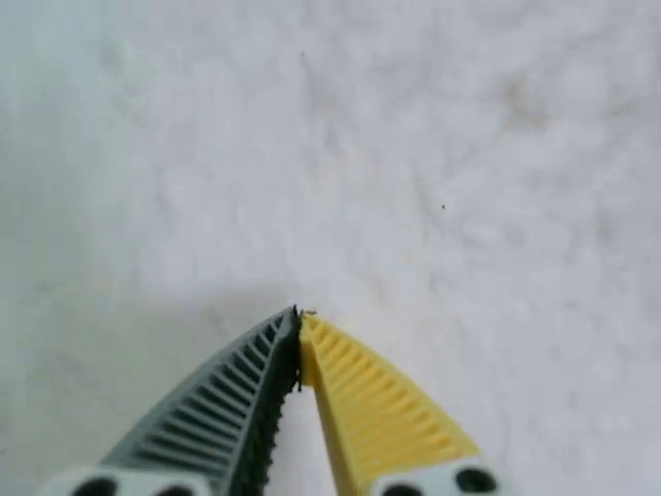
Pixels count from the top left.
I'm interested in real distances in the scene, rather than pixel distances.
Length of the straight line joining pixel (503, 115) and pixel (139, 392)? 14.2 centimetres
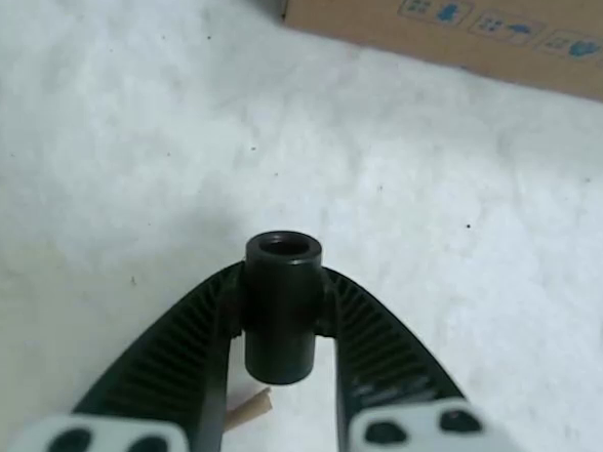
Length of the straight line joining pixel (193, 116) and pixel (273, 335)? 7.4 centimetres
